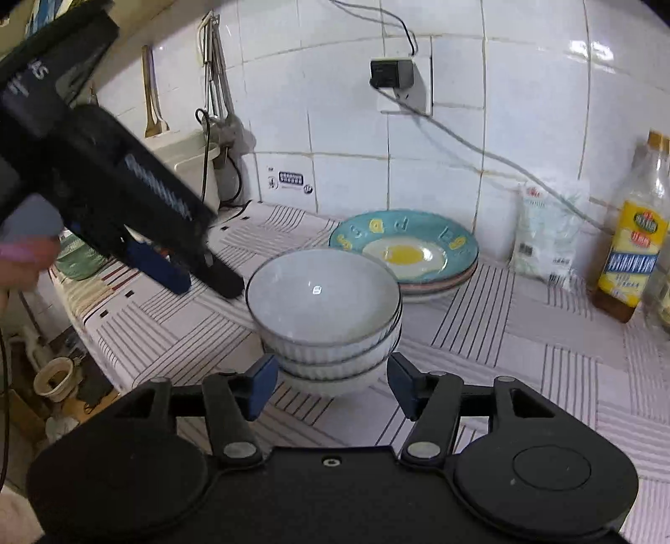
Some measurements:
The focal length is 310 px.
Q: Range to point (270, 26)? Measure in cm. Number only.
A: 40.6
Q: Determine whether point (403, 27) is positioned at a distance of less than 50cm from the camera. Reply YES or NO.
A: YES
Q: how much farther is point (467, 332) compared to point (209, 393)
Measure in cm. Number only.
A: 23.7
